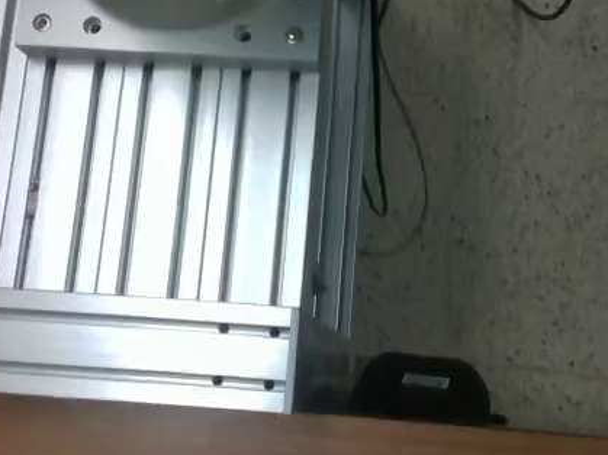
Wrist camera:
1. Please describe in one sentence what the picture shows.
The picture shows a slotted, silver-coloured metal platform beside a speckled grey floor, with dark cables, a rounded black object and a brown strip along the bottom edge.
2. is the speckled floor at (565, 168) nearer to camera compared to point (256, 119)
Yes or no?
no
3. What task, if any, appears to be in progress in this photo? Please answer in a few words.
No clear task is visible.
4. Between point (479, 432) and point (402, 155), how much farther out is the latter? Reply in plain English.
The range offset of point (402, 155) beyond point (479, 432) is 2.5 ft.
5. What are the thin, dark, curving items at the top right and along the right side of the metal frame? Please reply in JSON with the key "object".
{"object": "cables"}
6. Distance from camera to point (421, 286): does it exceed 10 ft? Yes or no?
no
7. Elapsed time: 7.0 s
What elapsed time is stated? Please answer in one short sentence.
The stated elapsed time is 7.0 seconds.
